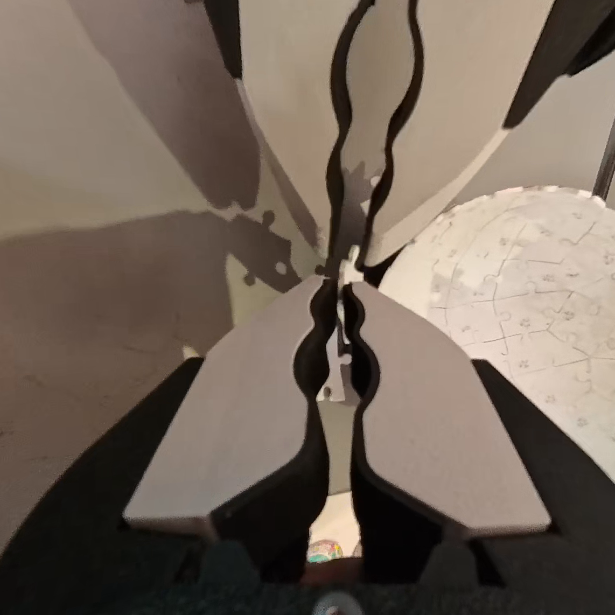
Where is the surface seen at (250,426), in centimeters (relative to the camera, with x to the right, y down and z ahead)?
(-1.0, 2.2, 7.8)

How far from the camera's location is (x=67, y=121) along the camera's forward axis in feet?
0.501

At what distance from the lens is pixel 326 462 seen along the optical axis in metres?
0.085

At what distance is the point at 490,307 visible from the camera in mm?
240

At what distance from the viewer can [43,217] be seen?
153 mm

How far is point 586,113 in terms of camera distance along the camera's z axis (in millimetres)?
300

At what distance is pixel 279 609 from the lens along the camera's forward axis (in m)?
0.049

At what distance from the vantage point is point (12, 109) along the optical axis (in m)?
0.145

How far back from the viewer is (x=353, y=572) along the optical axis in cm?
23.3

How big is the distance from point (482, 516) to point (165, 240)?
0.148 metres

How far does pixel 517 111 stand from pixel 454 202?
159 mm

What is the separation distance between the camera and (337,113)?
0.341ft

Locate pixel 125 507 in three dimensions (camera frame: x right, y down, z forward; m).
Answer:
(-0.026, 0.030, 0.066)

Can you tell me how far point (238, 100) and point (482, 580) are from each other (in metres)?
0.178

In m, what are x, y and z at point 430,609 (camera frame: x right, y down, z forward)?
(0.015, 0.035, 0.048)
